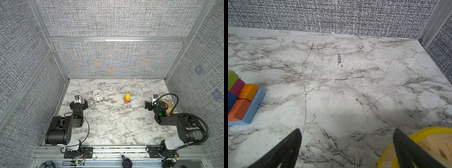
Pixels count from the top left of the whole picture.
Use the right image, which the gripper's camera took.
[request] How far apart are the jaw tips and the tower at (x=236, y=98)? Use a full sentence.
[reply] Measured from the fingertips, the tower at (x=236, y=98) is 196 millimetres away.
